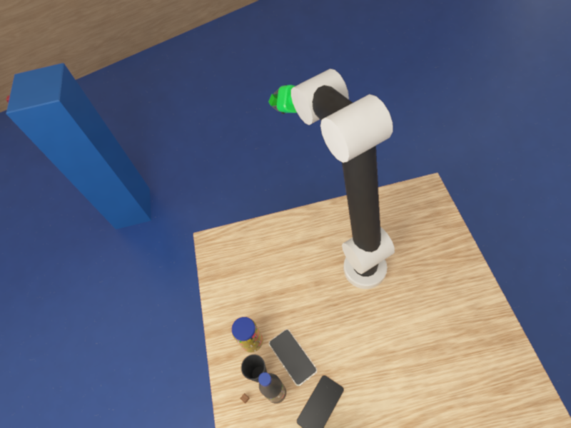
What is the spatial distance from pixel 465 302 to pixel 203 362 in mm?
1229

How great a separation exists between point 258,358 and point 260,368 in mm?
87

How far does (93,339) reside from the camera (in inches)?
79.95

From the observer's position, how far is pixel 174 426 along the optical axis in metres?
1.78

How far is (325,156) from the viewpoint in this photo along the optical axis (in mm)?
2480

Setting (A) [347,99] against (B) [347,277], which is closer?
(A) [347,99]

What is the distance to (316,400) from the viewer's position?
1.16 meters

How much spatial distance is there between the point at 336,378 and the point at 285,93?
84.8 cm

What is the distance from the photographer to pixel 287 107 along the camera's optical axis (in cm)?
119.2

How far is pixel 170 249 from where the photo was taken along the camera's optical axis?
2.25m

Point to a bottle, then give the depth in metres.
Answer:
[272, 387], 1.029 metres

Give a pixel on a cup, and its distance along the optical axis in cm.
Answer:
[253, 367], 120.9 cm

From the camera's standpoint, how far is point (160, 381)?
6.201 ft

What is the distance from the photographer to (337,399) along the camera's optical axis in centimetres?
115.2

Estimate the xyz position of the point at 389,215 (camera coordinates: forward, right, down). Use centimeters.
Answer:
(145.2, 37.3, 0.6)

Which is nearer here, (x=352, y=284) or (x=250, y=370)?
(x=250, y=370)

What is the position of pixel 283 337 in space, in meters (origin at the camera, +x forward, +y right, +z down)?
(1.258, -0.006, 0.385)

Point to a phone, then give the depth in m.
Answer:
(320, 404), 1.149 m

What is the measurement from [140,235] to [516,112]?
2388 millimetres

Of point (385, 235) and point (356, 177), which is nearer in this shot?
point (356, 177)

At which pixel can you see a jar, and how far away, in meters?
(247,334), 1.137 meters
